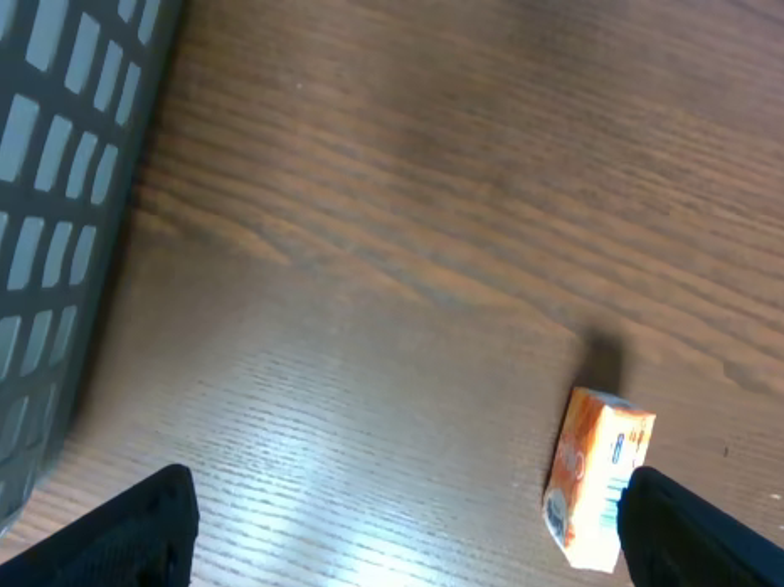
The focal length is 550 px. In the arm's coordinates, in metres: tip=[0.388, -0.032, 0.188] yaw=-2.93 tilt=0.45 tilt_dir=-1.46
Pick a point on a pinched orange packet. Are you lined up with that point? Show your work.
Pinched orange packet: pixel (604, 438)
Spot straight below the gripper: (384, 363)
Error right in the picture: about 0.098 m
Error up in the picture: about -0.026 m
Picture right, in the arm's axes = (cos(yaw), sin(yaw)) = (cos(-2.93), sin(-2.93)) = (-0.978, -0.210)
Picture up, in the arm's axes = (-sin(yaw), cos(yaw)) = (0.210, -0.978)
Move = error right * picture right + error up * picture up = 0.098 * (-0.978, -0.210) + (-0.026) * (0.210, -0.978) = (-0.101, 0.005) m
Goal = tip + move = (0.388, -0.032) + (-0.101, 0.005) = (0.287, -0.027) m
Length of the move = sqrt((-0.101)^2 + 0.005^2) = 0.101 m
Lined up (within 0.02 m)? 0.101 >= 0.02, so no
